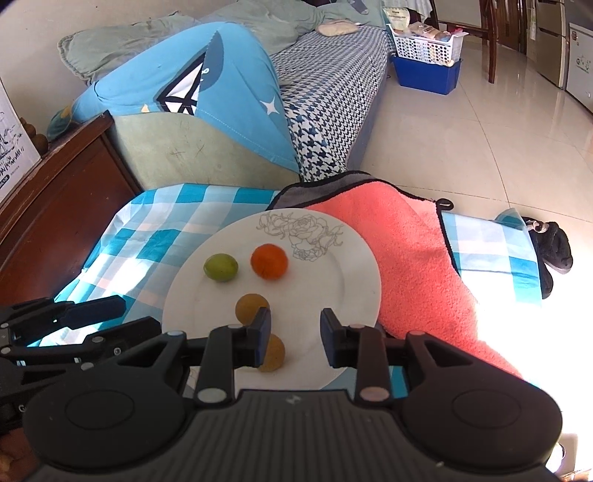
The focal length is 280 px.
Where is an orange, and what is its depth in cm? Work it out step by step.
Pixel: (269, 260)
Endpoints: (249, 262), (288, 262)
Apparent size = 288 - 249 = 39 px
True size ≈ 3.6 cm
Distance from the camera = focal length · true size / apparent size = 280 · 3.6 / 39 = 25.8 cm
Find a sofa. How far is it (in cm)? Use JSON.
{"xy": [334, 85], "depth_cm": 55.7}
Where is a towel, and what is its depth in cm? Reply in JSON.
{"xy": [415, 260], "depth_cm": 20.5}
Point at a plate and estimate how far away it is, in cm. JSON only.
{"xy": [356, 274], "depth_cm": 22.7}
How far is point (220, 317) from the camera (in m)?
0.242
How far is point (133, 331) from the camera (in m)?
0.149
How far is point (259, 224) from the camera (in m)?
0.300
